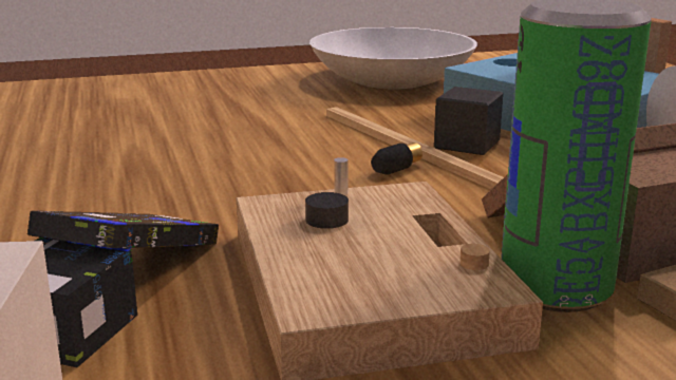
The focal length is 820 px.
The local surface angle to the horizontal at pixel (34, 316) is 90°.
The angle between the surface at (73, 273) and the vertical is 90°.
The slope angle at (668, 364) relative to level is 0°.
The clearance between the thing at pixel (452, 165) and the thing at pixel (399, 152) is 0.9 centimetres.
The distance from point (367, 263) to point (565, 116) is 10.7 centimetres.
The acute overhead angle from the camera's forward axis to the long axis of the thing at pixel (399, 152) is 47°.
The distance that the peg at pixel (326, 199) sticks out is 1.1 centimetres.
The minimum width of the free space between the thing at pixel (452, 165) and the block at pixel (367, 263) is 6.3 centimetres.
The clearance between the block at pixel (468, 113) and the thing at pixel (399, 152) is 3.4 centimetres.
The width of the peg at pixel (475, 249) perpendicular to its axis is 1.3 centimetres.
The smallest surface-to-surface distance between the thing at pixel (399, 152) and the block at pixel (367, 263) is 6.7 centimetres.
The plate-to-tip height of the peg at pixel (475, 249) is 0.7 centimetres.
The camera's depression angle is 21°.
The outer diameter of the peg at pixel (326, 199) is 2.2 centimetres.
